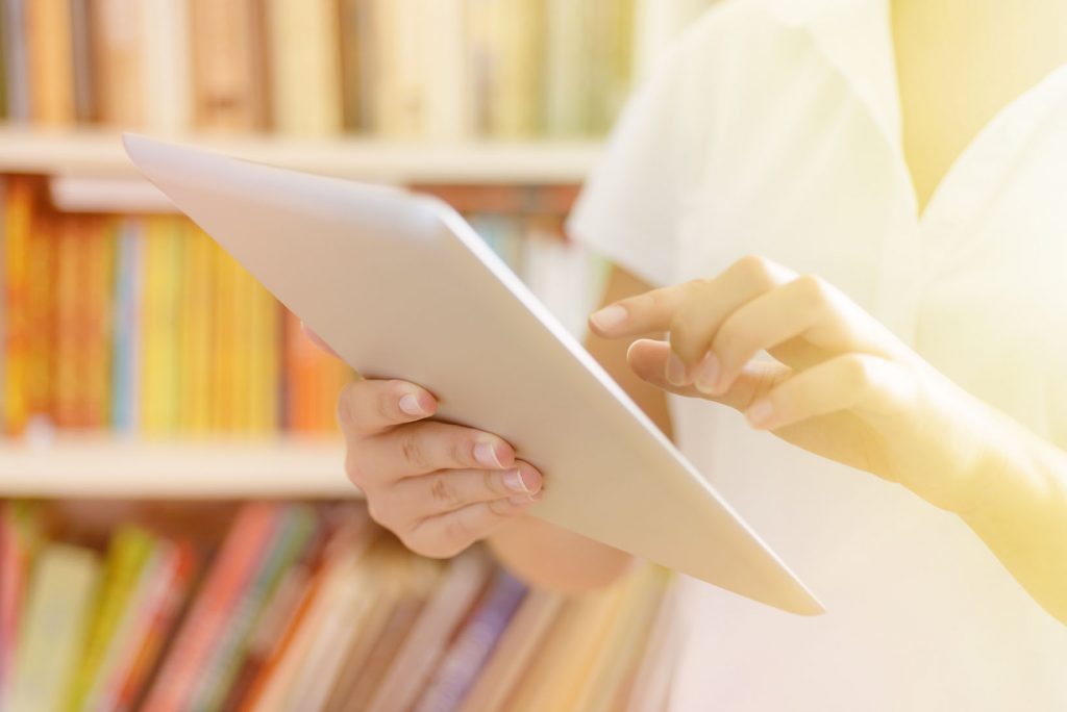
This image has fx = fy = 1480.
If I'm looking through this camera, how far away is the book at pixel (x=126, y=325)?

137 centimeters.

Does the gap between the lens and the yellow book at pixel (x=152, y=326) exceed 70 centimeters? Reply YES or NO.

YES.

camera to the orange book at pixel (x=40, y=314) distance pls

136 centimeters.

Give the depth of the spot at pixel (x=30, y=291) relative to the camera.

136 centimeters.

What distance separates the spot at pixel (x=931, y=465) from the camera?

76 centimeters.

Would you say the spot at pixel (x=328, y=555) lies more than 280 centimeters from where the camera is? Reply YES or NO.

NO.

